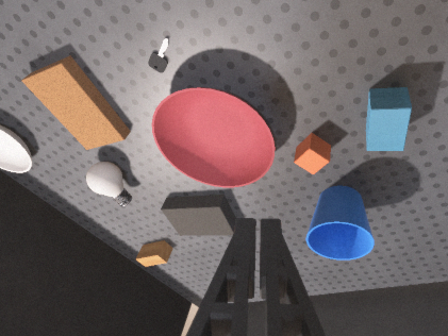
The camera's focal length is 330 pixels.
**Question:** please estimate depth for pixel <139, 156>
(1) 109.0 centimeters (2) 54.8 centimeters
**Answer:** 2

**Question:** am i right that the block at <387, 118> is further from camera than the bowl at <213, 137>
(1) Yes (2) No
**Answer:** 2

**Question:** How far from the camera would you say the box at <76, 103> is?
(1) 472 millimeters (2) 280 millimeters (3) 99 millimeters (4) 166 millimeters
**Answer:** 1

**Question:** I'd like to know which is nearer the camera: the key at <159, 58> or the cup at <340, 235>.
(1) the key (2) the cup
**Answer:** 1

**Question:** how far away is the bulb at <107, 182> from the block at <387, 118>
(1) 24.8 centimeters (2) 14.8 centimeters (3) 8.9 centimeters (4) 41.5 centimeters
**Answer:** 4

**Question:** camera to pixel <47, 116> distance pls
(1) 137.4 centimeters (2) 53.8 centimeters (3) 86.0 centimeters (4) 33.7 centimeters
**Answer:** 2

